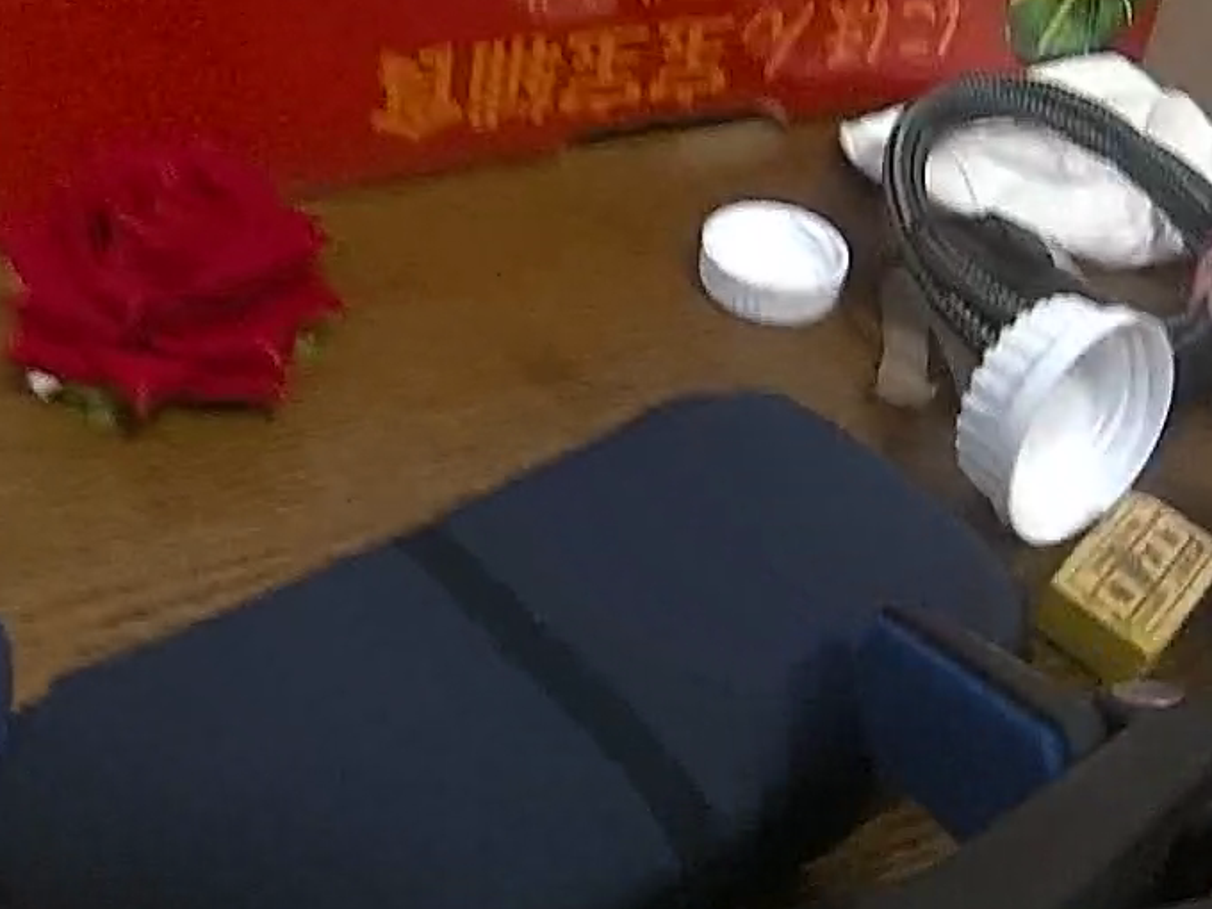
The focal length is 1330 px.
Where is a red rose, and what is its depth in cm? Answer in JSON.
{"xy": [164, 278], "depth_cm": 22.2}
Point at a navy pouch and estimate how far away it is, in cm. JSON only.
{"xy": [521, 737], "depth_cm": 14.1}
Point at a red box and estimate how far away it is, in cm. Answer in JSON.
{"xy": [521, 4], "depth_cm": 27.3}
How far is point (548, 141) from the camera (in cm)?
29.9
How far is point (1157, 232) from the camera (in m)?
0.272
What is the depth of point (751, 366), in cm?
24.6
